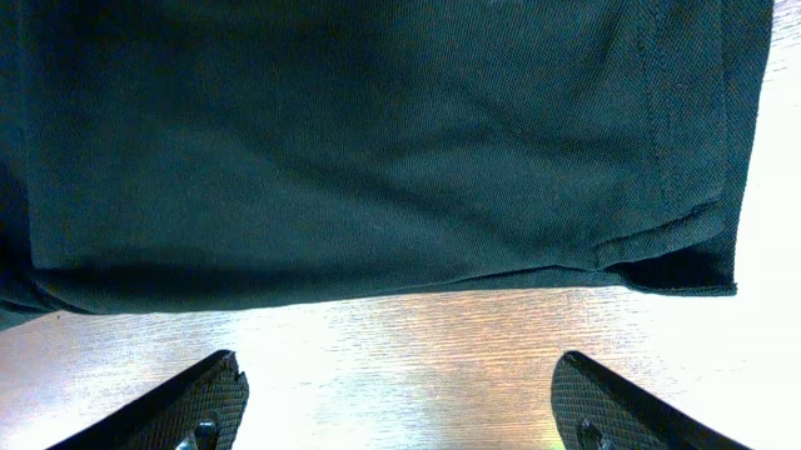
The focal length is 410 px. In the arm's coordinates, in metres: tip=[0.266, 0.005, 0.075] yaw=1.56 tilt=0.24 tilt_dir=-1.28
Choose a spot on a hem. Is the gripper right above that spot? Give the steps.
Hem: pixel (413, 281)
Spot straight below the gripper: (445, 213)
Error right in the image ~ -0.013 m
Error up in the image ~ -0.035 m
Image right, in the arm's axes = (cos(yaw), sin(yaw)) = (cos(1.56), sin(1.56)) = (0.011, 1.000)
Image up, in the arm's axes = (-sin(yaw), cos(yaw)) = (-1.000, 0.011)
Move = error right * image right + error up * image up = -0.013 * (0.011, 1.000) + (-0.035) * (-1.000, 0.011) = (0.035, -0.013) m
Target = tip + move = (0.266, 0.005) + (0.035, -0.013) = (0.301, -0.008) m
Length of the move = sqrt(0.035**2 + (-0.013)**2) = 0.037 m
Lined up (within 0.02 m)? 0.037 >= 0.02, so no
